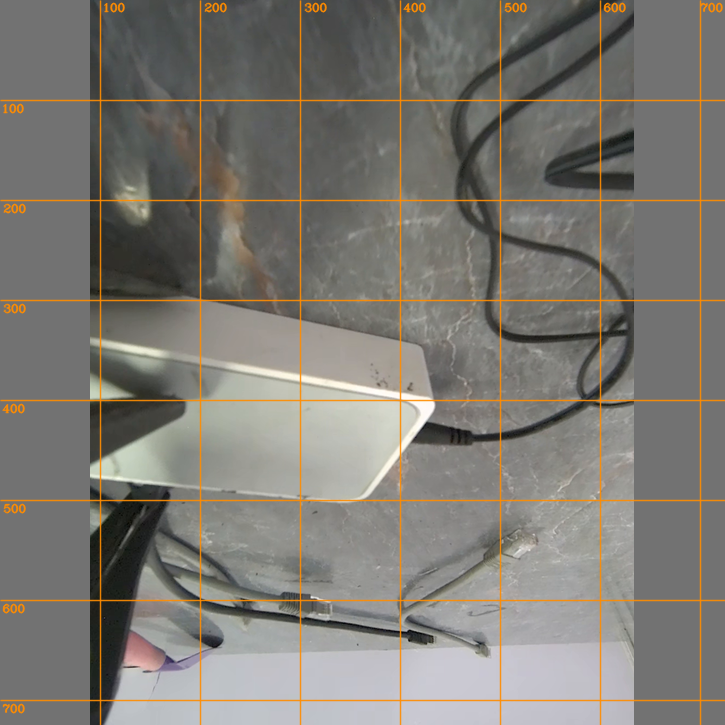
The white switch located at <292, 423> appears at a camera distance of one hundred six millimetres.
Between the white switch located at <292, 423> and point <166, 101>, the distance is eighty millimetres.
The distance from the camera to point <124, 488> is one hundred eighty-one millimetres.
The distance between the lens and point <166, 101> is sixty-nine millimetres.
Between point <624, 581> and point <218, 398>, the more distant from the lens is point <624, 581>.
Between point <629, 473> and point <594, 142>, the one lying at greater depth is point <629, 473>.
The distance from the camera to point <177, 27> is sixty-one millimetres.
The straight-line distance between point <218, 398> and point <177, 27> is seventy-seven millimetres.
